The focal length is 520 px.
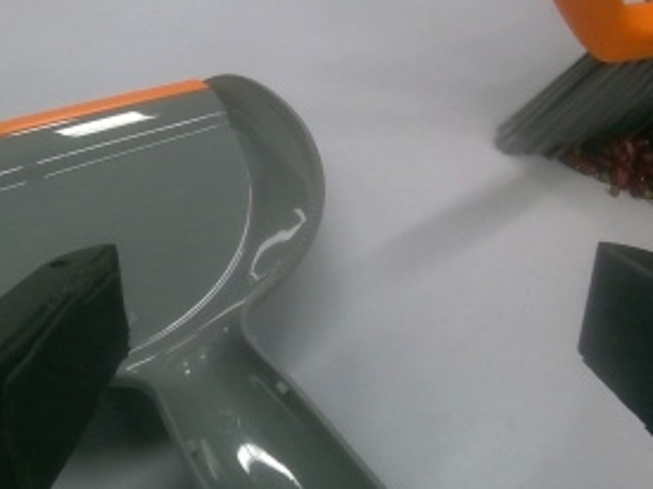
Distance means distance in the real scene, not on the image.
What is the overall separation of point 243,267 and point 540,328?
0.106 metres

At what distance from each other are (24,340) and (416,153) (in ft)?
0.677

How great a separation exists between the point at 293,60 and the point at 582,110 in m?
0.150

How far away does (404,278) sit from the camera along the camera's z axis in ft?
0.623

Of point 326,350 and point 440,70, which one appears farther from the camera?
point 440,70

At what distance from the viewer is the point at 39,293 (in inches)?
2.86

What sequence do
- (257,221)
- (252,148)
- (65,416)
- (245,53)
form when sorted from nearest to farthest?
(65,416)
(257,221)
(252,148)
(245,53)

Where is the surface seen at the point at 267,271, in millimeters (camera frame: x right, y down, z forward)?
(-21, 9, 179)

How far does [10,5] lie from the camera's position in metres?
0.275

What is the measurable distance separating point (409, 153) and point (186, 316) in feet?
0.440

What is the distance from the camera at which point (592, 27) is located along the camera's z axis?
20.5 cm

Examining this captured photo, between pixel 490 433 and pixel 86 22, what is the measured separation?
28.3 centimetres

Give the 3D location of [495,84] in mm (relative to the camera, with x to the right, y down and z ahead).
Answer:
(98, -94, 304)

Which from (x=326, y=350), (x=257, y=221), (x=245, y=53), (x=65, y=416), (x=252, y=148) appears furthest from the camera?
(x=245, y=53)

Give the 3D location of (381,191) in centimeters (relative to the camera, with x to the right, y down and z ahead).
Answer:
(2.3, -2.3, 22.1)

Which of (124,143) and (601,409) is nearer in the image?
(601,409)

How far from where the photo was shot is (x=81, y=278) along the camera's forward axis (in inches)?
3.06

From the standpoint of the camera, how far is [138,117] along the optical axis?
8.68 inches

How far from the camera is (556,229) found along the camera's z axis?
0.224 metres

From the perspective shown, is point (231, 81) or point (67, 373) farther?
point (231, 81)

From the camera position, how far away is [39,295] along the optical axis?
2.84 inches

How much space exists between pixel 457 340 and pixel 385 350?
0.084 ft

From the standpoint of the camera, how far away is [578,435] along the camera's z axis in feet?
0.525
